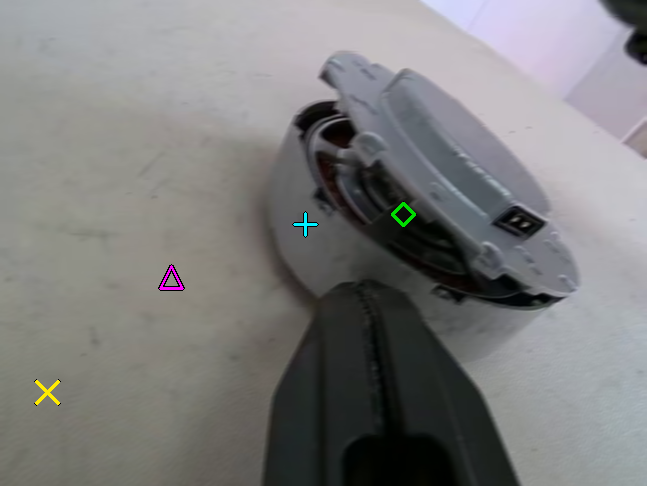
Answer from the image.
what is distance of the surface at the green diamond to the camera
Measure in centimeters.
10.3 centimetres.

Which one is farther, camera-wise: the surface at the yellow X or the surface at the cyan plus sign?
The surface at the cyan plus sign.

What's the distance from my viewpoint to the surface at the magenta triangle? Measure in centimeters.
10.9 centimetres.

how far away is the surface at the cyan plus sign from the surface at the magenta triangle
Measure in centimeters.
3.5 centimetres.

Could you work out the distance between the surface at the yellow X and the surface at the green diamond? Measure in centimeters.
7.9 centimetres.

